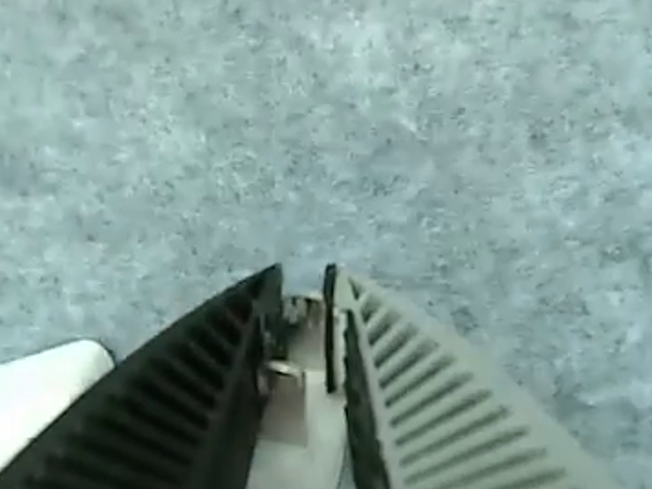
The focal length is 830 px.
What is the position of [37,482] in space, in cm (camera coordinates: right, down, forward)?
(-2.9, 2.4, 8.6)

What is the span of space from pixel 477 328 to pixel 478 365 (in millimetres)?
54

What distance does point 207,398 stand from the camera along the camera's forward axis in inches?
4.06

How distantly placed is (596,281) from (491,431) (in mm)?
68

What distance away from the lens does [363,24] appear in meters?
0.134

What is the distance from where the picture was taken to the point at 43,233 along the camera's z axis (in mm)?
151

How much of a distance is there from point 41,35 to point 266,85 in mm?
38

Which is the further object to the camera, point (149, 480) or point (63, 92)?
point (63, 92)

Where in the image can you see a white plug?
[299,469]

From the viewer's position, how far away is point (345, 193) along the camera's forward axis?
0.480ft

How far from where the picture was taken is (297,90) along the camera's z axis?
5.45 inches

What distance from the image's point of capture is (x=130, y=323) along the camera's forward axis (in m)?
0.159

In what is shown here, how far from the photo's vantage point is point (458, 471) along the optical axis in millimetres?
90

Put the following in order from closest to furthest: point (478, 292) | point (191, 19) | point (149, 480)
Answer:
point (149, 480)
point (191, 19)
point (478, 292)

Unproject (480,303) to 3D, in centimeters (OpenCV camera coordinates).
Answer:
(2.9, 1.1, 15.5)

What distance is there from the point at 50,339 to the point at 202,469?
7.9 cm

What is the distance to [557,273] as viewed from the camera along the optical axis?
152 mm

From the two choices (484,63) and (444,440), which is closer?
(444,440)
